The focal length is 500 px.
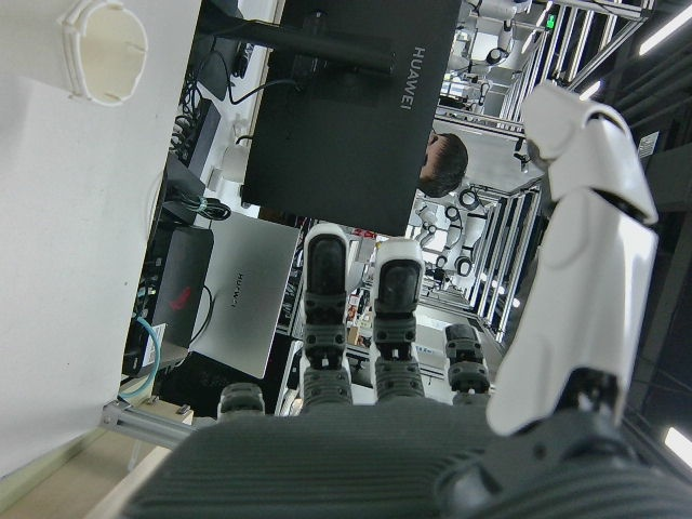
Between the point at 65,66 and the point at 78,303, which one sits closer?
the point at 65,66

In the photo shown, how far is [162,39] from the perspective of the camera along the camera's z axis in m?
0.622

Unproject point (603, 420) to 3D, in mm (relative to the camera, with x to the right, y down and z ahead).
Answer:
(44, 27, 85)

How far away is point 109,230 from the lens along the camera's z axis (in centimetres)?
62.1

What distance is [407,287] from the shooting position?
201 mm

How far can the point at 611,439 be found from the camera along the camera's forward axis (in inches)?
3.29

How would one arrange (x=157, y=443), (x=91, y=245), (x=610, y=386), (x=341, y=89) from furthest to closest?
1. (x=341, y=89)
2. (x=157, y=443)
3. (x=91, y=245)
4. (x=610, y=386)

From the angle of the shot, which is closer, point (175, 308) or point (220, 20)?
point (220, 20)

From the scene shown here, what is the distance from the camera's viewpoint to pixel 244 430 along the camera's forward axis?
4.48 inches

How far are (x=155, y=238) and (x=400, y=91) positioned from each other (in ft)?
1.558

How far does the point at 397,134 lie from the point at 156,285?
0.476 metres

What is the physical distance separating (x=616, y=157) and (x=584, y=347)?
3.7cm

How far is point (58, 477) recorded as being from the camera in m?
0.711

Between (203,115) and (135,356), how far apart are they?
43.5 cm

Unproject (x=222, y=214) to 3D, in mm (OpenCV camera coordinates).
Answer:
(-227, -88, 909)

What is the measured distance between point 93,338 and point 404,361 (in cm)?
56.3

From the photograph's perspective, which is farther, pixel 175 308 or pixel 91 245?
pixel 175 308

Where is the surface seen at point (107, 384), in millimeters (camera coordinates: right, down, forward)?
(-339, 171, 708)

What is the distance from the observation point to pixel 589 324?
0.287ft

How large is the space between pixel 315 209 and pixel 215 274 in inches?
12.21

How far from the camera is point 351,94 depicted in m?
0.875

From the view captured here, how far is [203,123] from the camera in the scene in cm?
90.2

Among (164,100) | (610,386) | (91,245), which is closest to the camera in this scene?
(610,386)
